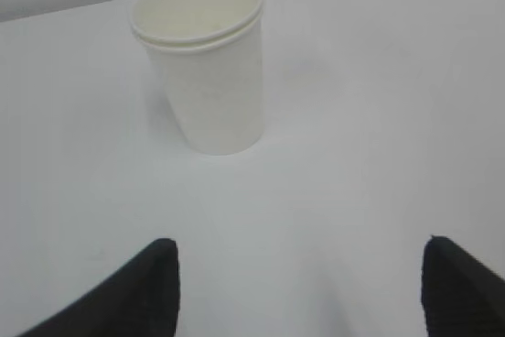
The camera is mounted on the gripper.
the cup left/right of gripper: left
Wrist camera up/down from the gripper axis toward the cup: up
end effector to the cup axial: 12.8 cm
